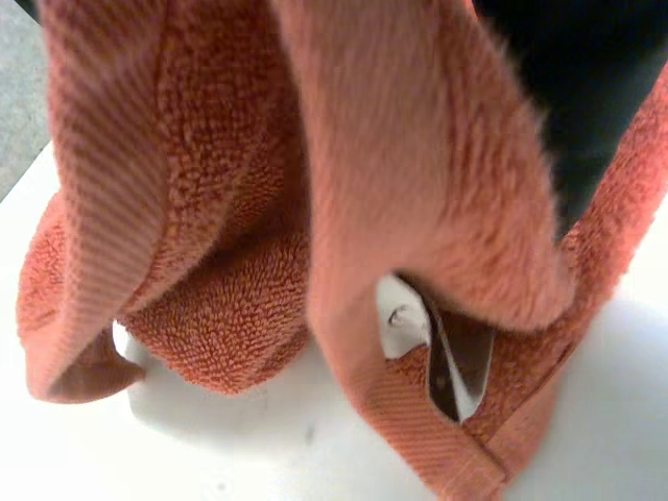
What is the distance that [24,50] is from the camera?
0.504 meters

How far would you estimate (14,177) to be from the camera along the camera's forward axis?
1.760 feet
